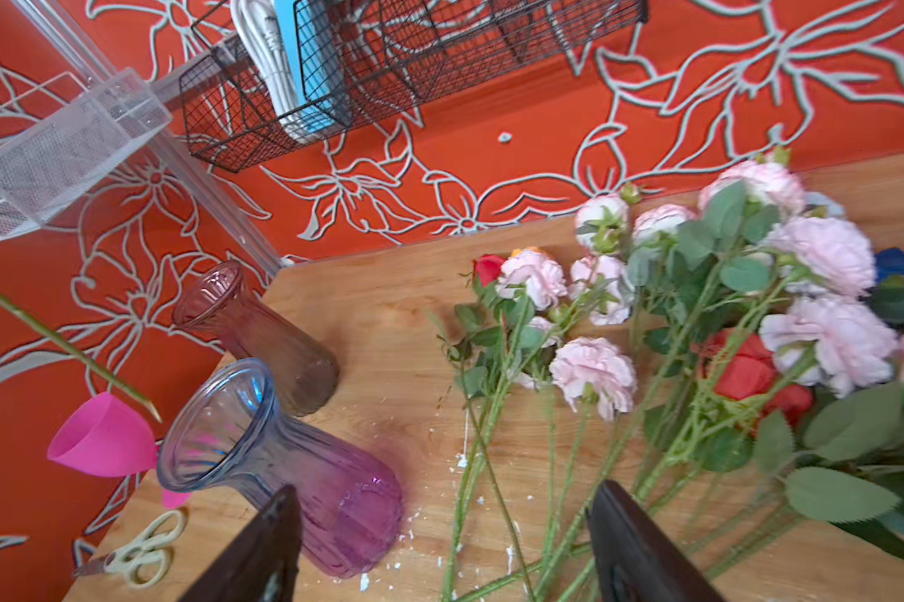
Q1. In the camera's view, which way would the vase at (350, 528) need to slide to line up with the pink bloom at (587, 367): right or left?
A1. right

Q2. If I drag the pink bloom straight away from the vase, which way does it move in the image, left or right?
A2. right

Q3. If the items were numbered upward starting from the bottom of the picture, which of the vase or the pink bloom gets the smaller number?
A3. the vase

